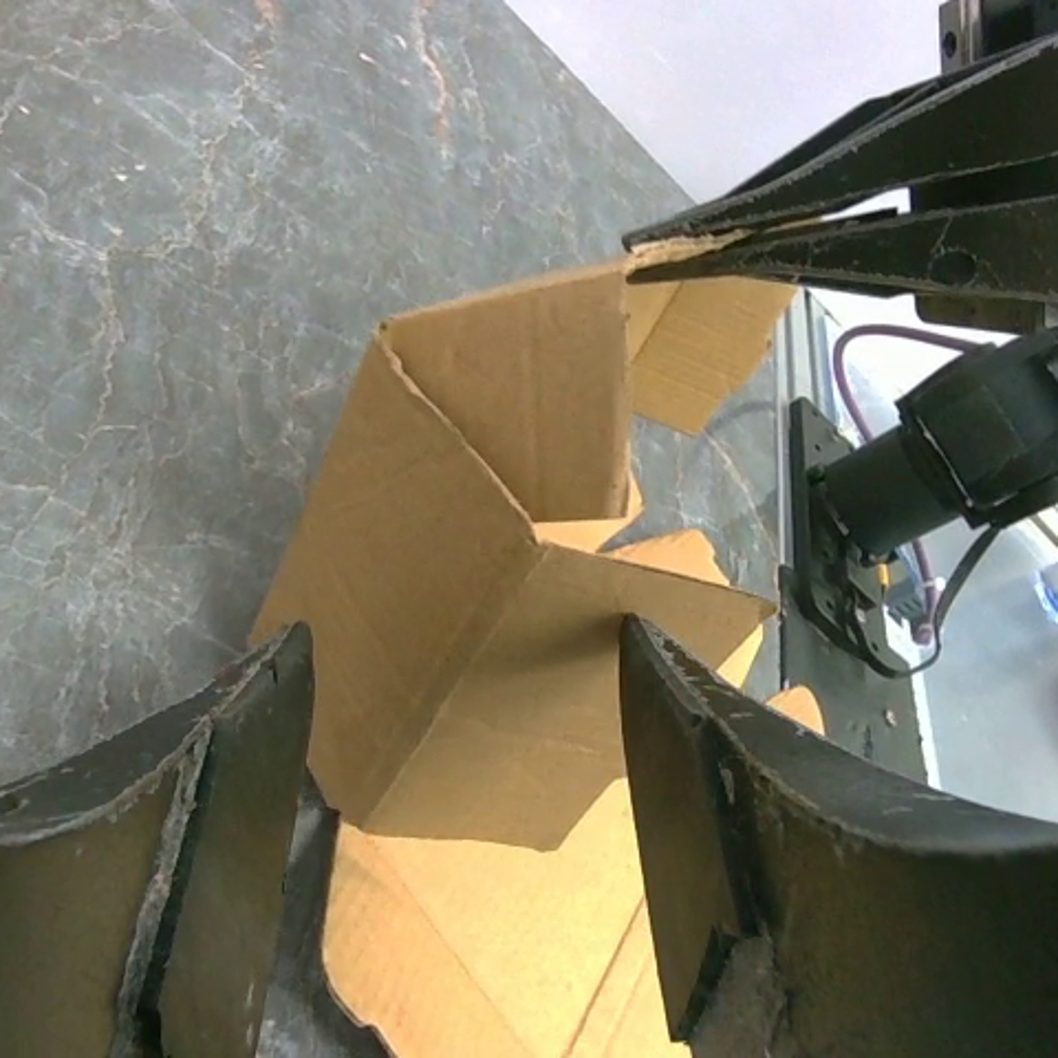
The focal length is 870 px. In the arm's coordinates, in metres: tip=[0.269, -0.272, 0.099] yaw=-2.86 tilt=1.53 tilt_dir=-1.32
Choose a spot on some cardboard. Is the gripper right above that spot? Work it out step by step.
Cardboard: pixel (446, 571)
Going straight down, the gripper lands at: (462, 644)
Gap right in the picture: about -0.008 m
Gap up in the picture: about 0.009 m
Picture right, in the arm's axes = (cos(yaw), sin(yaw)) = (cos(-2.86), sin(-2.86)) = (-0.961, -0.278)
Picture up, in the arm's axes = (-sin(yaw), cos(yaw)) = (0.278, -0.961)
Move = gap right * picture right + gap up * picture up = -0.008 * (-0.961, -0.278) + 0.009 * (0.278, -0.961) = (0.010, -0.006) m
Goal = tip + move = (0.269, -0.272) + (0.010, -0.006) = (0.279, -0.278) m
Length of the move = sqrt(0.010^2 + (-0.006)^2) = 0.012 m
Lined up (within 0.02 m)? 0.012 < 0.02, so yes
